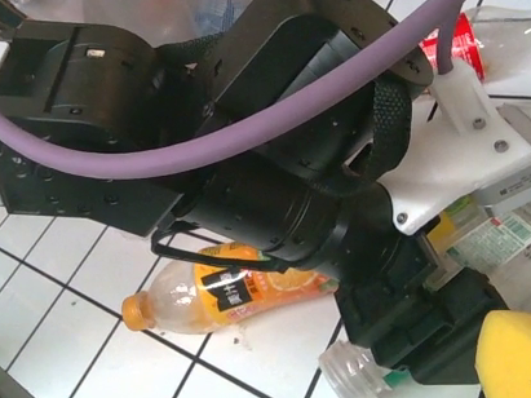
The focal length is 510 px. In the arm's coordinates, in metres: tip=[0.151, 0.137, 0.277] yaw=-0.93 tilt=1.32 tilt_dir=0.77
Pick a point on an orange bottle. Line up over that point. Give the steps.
Orange bottle: at (242, 290)
Spot straight below the gripper: below the image
Offset right in the image ~ -0.097 m
Offset up in the image ~ 0.162 m
Image right, in the arm's axes = (cos(yaw), sin(yaw)) = (cos(-0.93), sin(-0.93)) = (0.598, -0.802)
Image up, in the arm's axes = (-sin(yaw), cos(yaw)) = (0.802, 0.598)
Move = offset right * image right + offset up * image up = -0.097 * (0.598, -0.802) + 0.162 * (0.802, 0.598) = (0.072, 0.175) m
New position = tip + move = (0.151, 0.137) + (0.072, 0.175) = (0.223, 0.312) m
Length of the move = sqrt(0.072**2 + 0.175**2) = 0.189 m
Lined up before the move (within 0.02 m)? 0.189 >= 0.02, so no
